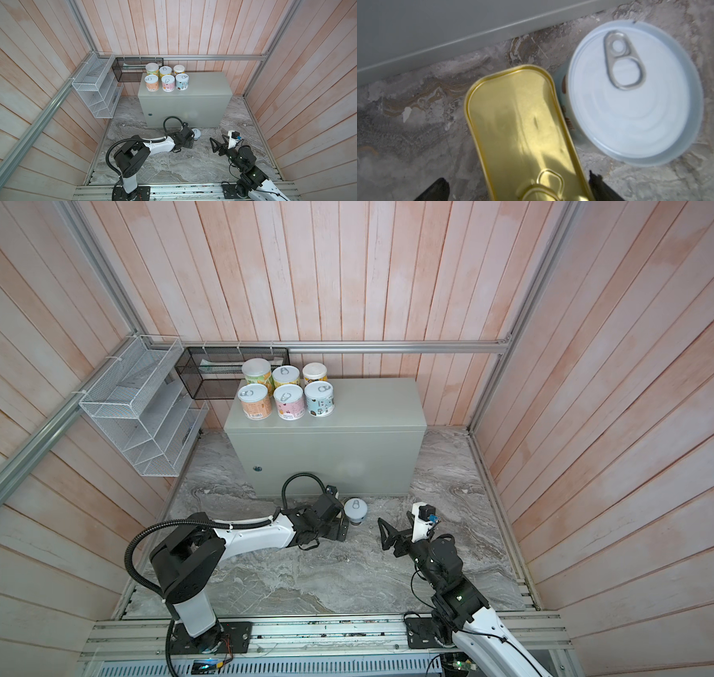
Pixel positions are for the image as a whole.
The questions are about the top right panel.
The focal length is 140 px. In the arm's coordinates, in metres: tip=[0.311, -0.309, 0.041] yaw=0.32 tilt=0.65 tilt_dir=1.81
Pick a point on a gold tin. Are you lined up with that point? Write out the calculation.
Gold tin: pixel (526, 136)
Spot straight below the gripper: (515, 185)
Offset right in the picture ~ 0.006 m
Offset up in the picture ~ 0.030 m
Picture right, in the arm's axes = (cos(yaw), sin(yaw)) = (cos(0.32), sin(0.32)) = (0.949, 0.315)
Picture up, in the arm's axes = (-sin(yaw), cos(yaw)) = (-0.315, 0.949)
Move = offset right * picture right + offset up * picture up = 0.006 * (0.949, 0.315) + 0.030 * (-0.315, 0.949) = (-0.004, 0.030) m
Target = tip + move = (0.311, -0.309) + (-0.004, 0.030) = (0.307, -0.279) m
Length of the move = sqrt((-0.004)**2 + 0.030**2) = 0.030 m
Lined up (within 0.02 m)? 0.030 >= 0.02, so no
